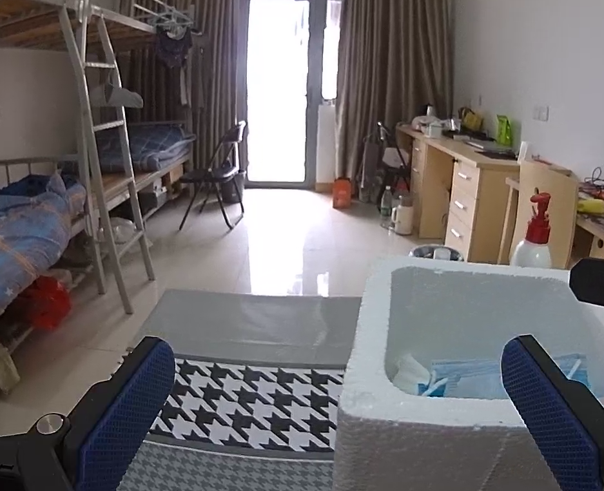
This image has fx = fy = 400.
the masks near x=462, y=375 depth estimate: 23 cm
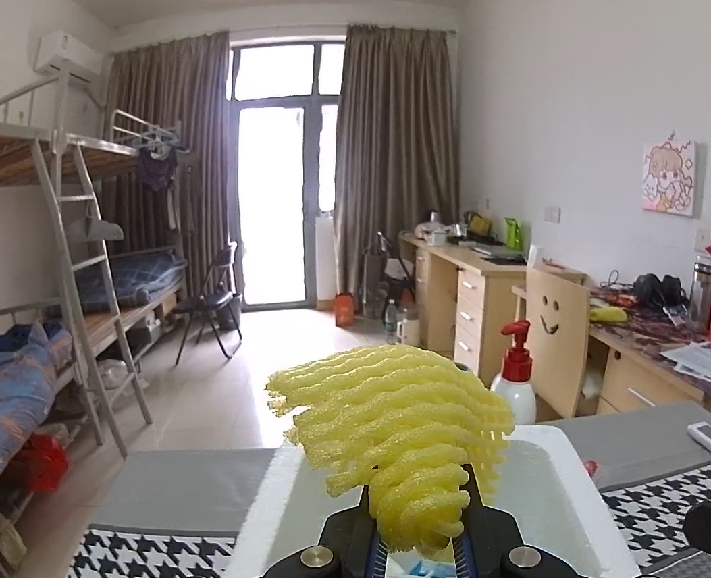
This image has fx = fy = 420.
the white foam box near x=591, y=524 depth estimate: 15 cm
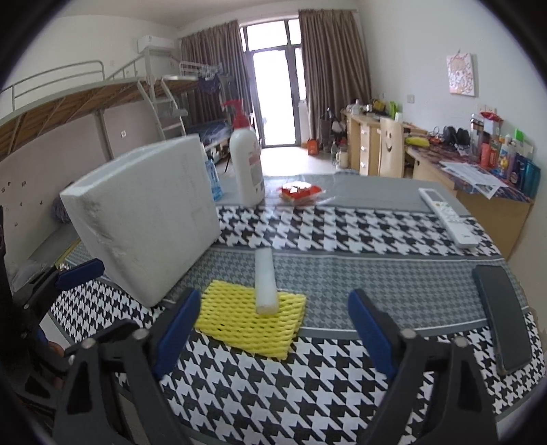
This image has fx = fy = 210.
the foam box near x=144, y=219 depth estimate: 19 cm
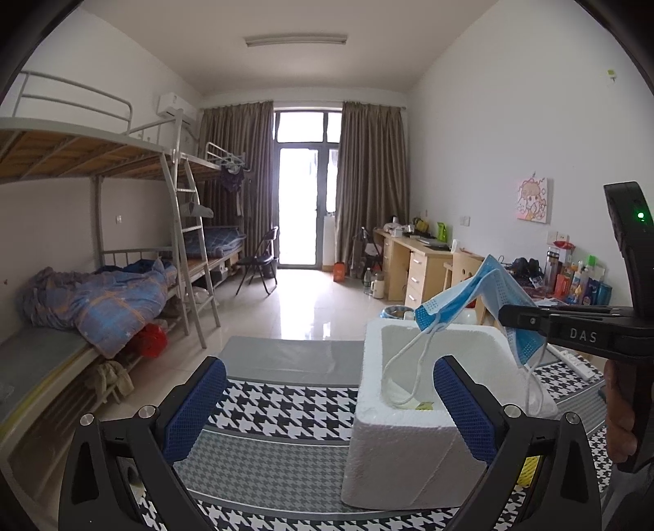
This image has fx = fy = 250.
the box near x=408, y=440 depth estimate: 15 cm
